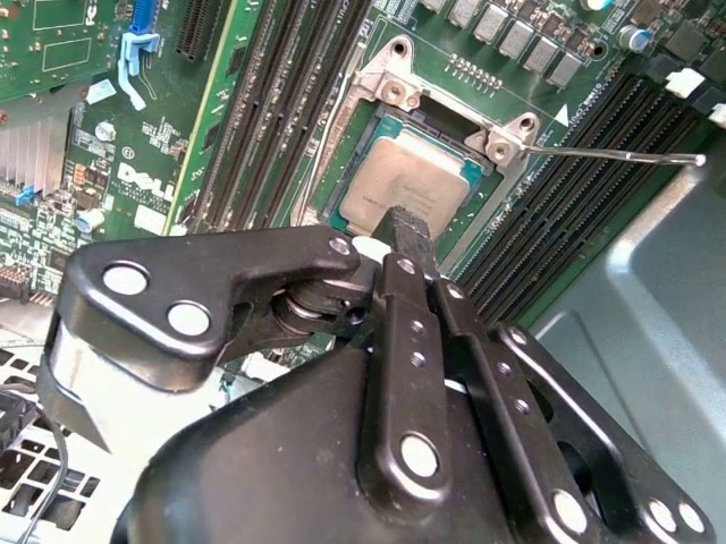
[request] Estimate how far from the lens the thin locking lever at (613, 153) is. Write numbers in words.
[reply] thirteen centimetres
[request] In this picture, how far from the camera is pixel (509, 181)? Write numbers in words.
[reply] eighteen centimetres
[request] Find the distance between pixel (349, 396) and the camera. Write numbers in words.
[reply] seven centimetres
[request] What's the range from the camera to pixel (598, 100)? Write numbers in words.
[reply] sixteen centimetres
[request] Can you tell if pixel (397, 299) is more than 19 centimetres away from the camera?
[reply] no
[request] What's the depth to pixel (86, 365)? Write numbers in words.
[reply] seven centimetres
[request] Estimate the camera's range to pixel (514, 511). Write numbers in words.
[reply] seven centimetres
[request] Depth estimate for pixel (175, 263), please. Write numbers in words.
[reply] eight centimetres
